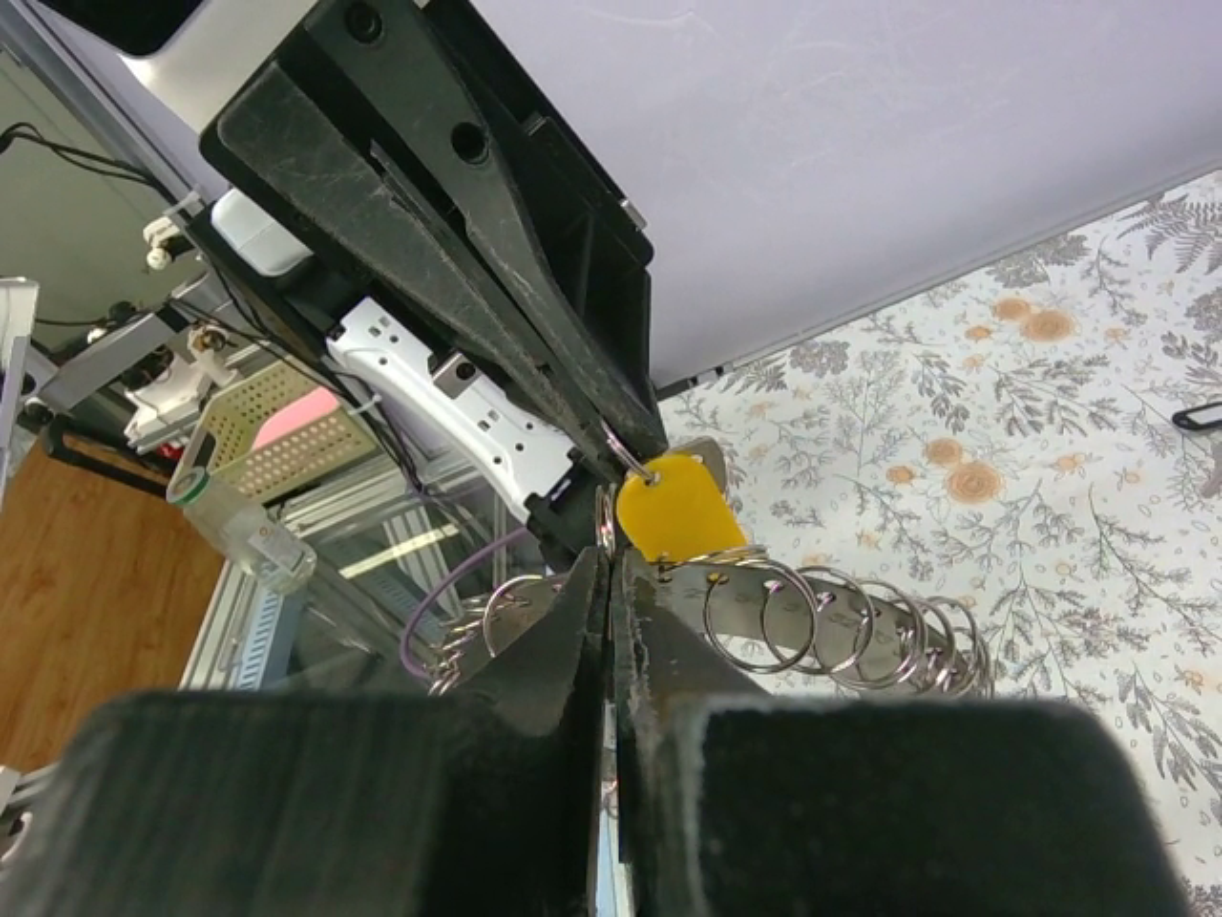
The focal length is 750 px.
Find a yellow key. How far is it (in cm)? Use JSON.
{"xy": [676, 516], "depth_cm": 15.8}
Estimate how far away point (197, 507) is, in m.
0.77
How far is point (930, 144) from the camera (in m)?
0.71
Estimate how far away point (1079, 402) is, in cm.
57.9
